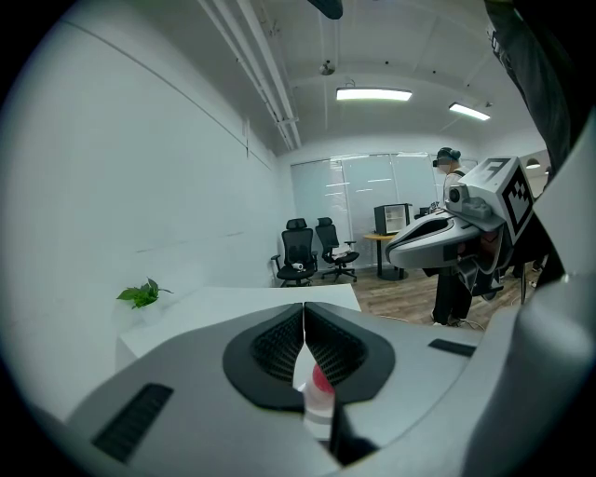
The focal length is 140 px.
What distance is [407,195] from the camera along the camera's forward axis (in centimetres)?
253.9

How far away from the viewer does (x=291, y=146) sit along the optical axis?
2646 mm

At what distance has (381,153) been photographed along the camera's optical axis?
251.5 centimetres

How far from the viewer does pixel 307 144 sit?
272.5 centimetres

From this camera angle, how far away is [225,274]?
1085mm

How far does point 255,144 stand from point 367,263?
305.7 cm

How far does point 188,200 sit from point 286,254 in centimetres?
169.3

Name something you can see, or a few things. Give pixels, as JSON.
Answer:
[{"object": "apple", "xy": [319, 381]}]

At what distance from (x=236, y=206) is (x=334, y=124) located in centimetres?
285.1

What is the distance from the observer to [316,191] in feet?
9.322

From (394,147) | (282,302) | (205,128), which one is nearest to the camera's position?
(282,302)

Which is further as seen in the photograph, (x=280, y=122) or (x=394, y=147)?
(x=394, y=147)

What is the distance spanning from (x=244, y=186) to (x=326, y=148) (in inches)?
83.74

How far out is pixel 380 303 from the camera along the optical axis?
153.7cm

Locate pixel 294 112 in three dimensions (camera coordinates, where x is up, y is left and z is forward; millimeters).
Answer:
(2181, 75, 2015)

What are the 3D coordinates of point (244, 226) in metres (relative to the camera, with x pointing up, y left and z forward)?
(0.093, 0.589, 1.461)

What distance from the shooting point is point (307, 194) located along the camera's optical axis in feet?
9.420

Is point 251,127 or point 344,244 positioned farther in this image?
point 344,244
